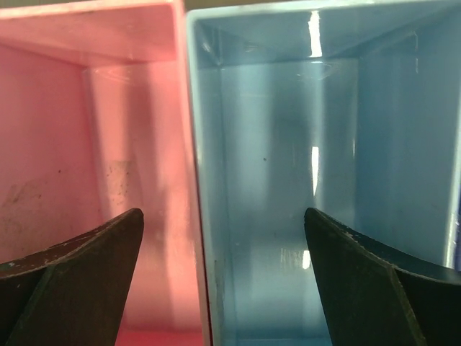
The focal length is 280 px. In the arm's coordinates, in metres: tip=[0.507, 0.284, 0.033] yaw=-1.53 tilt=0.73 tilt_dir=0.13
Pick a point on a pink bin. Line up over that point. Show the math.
Pink bin: at (96, 138)
Going straight down, the gripper lands at: (232, 188)
Gap right in the image ≈ -0.107 m
Gap up in the image ≈ 0.036 m
Image right, in the arm's axes = (cos(yaw), sin(yaw)) = (cos(-1.53), sin(-1.53)) = (0.041, -0.999)
Image up, in the arm's axes = (-sin(yaw), cos(yaw)) = (0.999, 0.041)
Move = gap right × image right + gap up × image up = -0.107 × (0.041, -0.999) + 0.036 × (0.999, 0.041) = (0.032, 0.108) m
New position = tip + move = (0.507, 0.284) + (0.032, 0.108) = (0.539, 0.392) m
Length of the move = √(0.032² + 0.108²) = 0.113 m
Lined up to begin with (within 0.02 m)? 0.113 ≥ 0.02, so no
